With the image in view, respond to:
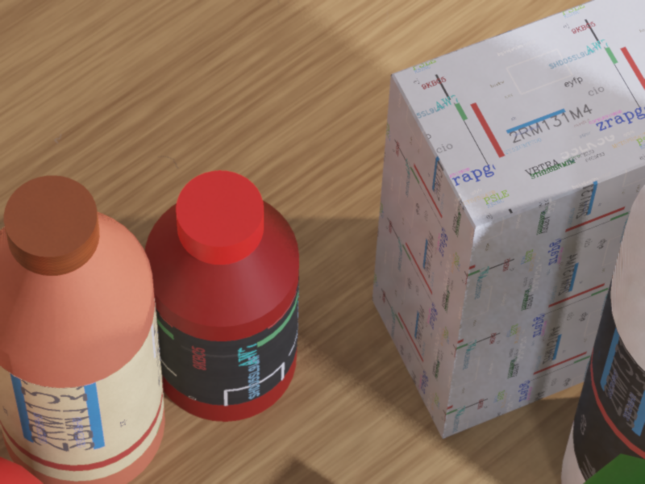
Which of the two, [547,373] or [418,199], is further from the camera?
[547,373]

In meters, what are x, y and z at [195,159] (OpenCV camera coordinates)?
(-0.051, -0.033, 0.978)

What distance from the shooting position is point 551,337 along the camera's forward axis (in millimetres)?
882

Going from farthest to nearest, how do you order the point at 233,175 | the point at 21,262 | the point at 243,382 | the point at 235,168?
the point at 235,168 → the point at 243,382 → the point at 233,175 → the point at 21,262

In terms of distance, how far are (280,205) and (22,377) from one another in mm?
179

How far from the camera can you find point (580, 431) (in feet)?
2.821

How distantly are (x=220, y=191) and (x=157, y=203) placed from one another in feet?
0.440

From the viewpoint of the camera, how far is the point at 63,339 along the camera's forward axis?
0.804m

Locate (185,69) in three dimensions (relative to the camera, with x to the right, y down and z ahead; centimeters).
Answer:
(-5.6, -7.0, 99.8)

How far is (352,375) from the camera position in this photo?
93.4cm

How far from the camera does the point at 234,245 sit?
82.8cm

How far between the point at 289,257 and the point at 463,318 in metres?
0.069

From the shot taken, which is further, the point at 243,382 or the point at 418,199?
the point at 243,382

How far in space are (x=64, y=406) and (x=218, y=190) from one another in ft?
0.300

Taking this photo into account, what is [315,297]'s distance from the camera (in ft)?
3.116

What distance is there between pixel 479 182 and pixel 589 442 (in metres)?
0.118

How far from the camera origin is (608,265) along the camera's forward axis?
848 millimetres

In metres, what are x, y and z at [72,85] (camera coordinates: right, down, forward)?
(-0.102, -0.064, 0.994)

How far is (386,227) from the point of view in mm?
885

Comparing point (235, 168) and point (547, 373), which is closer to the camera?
point (547, 373)

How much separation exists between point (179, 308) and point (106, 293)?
54 mm

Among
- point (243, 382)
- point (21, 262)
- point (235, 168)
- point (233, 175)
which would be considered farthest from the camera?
point (235, 168)

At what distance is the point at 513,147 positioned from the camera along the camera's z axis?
79.2 centimetres
